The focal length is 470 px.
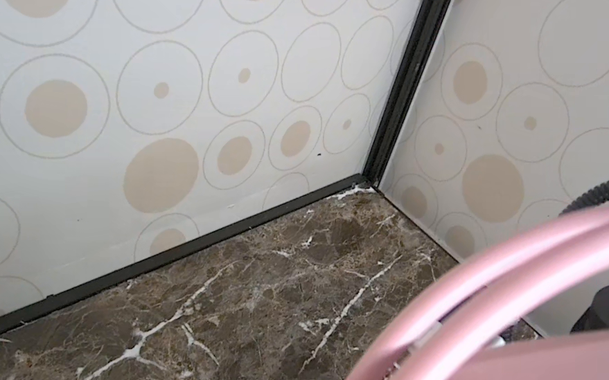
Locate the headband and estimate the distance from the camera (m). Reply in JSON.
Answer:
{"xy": [542, 242], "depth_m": 0.072}

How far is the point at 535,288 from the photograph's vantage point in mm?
66

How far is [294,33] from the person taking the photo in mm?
627

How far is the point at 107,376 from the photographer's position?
1.598 feet

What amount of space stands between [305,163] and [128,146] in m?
0.316

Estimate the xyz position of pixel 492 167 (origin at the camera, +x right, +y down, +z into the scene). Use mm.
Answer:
(297, -29, 752)

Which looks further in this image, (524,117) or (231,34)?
(524,117)

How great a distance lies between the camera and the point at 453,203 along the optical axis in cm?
82.1

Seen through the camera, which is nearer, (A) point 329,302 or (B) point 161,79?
(B) point 161,79

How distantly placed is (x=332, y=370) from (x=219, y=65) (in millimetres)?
368

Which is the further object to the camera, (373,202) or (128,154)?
(373,202)

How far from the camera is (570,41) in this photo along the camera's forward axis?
637 mm

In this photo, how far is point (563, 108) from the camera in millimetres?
659

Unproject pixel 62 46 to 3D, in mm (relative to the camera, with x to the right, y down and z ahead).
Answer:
(-221, -118, 451)

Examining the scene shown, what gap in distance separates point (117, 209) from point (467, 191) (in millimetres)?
549

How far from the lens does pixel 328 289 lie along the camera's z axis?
650mm

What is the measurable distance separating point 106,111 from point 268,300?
0.286 m

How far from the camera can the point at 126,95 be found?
0.518m
